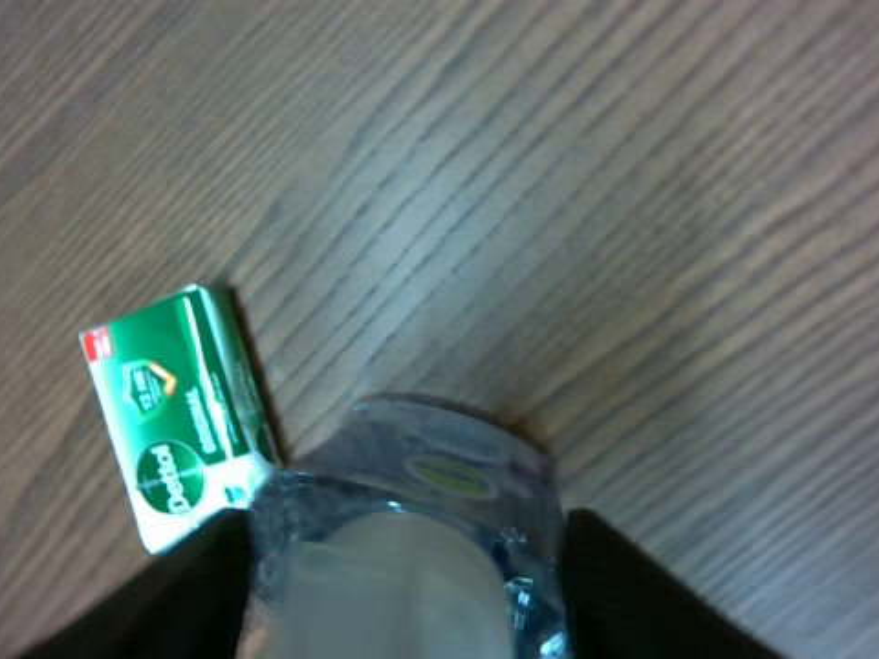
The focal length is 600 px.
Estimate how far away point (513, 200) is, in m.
0.21
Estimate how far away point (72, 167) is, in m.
0.24
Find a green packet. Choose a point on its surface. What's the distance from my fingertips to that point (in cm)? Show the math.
Where the fingertips would meet: pixel (394, 544), depth ≈ 9.5 cm
Green packet: pixel (167, 354), depth ≈ 21.2 cm
Forward = object depth − fingertip depth = 21.2 − 9.5 = 11.7 cm
Right of the fingertips ≈ -8.1 cm
Down from the fingertips ≈ -2.5 cm
Distance = √(forward² + right² + down²) = √(11.7² + (-8.1)² + (-2.5)²) = 14.4 cm
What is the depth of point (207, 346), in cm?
21.1
